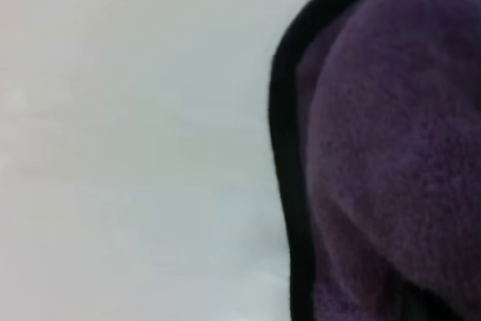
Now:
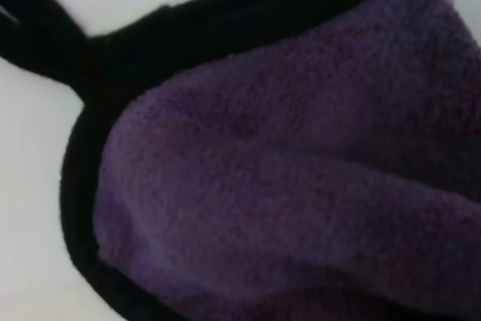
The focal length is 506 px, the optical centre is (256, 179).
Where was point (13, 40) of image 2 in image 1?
out of view
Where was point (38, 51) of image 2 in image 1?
out of view
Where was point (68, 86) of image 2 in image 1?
out of view
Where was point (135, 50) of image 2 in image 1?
out of view
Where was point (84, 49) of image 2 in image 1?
out of view
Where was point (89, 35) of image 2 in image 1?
out of view
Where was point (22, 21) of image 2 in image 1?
out of view
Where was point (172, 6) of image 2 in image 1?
out of view
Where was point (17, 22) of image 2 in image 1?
out of view
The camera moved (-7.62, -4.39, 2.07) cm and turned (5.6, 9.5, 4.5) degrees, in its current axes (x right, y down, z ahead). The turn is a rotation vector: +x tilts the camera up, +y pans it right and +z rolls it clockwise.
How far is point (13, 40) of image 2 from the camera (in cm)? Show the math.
Same point in image 1: out of view, so can't triangulate
Depth by eye ~ 12.8 cm
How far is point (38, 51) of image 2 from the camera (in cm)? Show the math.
Same point in image 1: out of view, so can't triangulate
Depth by eye ~ 12.8 cm
